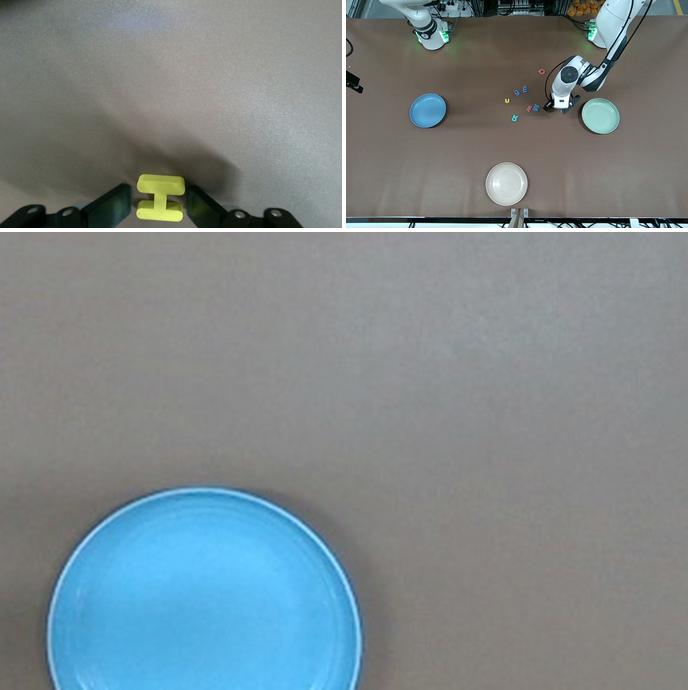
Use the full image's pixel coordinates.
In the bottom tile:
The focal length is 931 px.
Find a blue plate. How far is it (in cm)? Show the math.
Location: (202, 638)
Endpoints: (46, 642), (360, 642)
Apparent size = 360 - 46 = 314 px
Actual size ≈ 19.8 cm
Distance from the camera = focal length × actual size / apparent size = 931 × 19.8 / 314 = 58.7 cm
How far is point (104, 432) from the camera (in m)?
0.600
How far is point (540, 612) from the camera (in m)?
0.596
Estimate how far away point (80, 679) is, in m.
0.597
